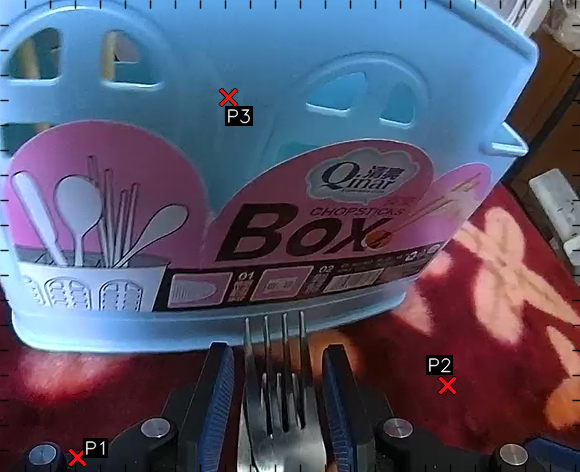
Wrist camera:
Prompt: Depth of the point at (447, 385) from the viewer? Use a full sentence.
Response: Relative to the camera, the point at (447, 385) sits at a depth of 16.2 cm.

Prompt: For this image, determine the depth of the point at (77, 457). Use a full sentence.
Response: The photo places the point at (77, 457) at a depth of 6.2 cm.

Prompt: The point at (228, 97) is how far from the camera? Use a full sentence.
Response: From where the picture was taken, the point at (228, 97) is about 7.1 cm away.

